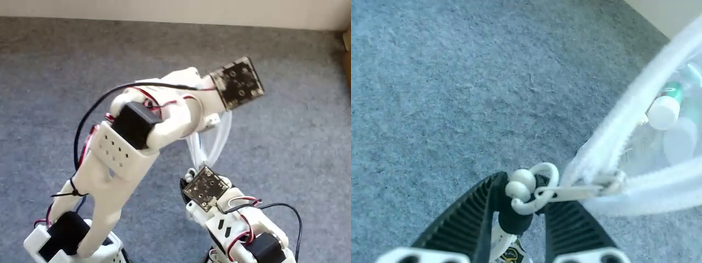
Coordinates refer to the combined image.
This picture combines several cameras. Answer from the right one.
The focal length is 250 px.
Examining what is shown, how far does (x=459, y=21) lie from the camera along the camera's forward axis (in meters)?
0.31

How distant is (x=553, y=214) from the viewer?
0.331 ft

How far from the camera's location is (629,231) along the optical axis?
239 millimetres

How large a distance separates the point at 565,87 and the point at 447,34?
0.15 metres

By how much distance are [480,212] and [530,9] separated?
340 millimetres

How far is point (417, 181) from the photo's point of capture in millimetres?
208

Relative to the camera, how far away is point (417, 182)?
20.7 cm

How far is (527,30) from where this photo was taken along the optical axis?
339mm

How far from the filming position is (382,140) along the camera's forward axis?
21.6 cm

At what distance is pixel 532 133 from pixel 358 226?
0.17m

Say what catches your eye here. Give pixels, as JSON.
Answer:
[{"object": "slider", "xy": [609, 184]}, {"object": "green-and-white tube", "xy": [666, 104]}]

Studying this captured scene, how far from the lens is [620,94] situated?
1.078 feet

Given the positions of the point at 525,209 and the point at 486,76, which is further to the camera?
the point at 486,76

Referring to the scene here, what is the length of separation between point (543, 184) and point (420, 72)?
207 millimetres

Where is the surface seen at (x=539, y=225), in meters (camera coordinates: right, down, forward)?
(0.006, 0.083, 0.217)

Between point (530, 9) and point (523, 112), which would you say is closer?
point (523, 112)

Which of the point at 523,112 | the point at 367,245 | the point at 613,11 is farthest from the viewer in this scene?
the point at 613,11

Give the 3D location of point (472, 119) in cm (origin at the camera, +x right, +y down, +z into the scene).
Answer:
(-6.1, -1.3, 25.1)
